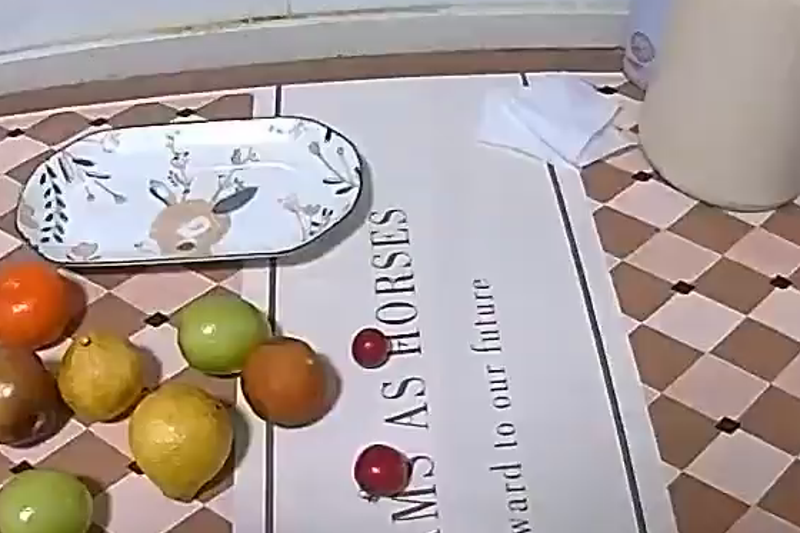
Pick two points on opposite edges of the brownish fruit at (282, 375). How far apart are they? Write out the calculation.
Actual size ≈ 5.7 cm
Edge pixels: (265, 342), (306, 423)
Apparent size = sqrt((306 - 265)^2 + (423 - 342)^2) = 91 px
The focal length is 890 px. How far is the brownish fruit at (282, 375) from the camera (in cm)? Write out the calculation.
Depth = focal length * actual size / apparent size = 890 * 5.7 / 91 = 55.7 cm
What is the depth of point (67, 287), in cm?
62.0
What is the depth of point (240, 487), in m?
0.549
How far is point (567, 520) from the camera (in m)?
0.524
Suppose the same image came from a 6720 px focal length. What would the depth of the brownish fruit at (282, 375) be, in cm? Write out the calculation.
Depth = focal length * actual size / apparent size = 6720 * 5.7 / 91 = 420.9 cm
